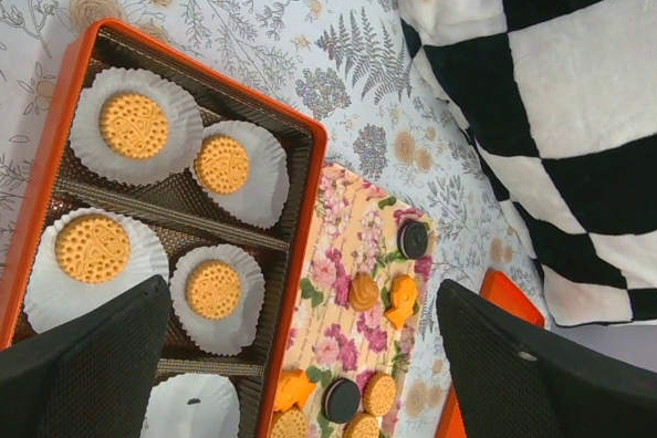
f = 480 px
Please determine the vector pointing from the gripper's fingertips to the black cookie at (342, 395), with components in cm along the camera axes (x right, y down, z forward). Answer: [3.4, 15.8, 33.9]
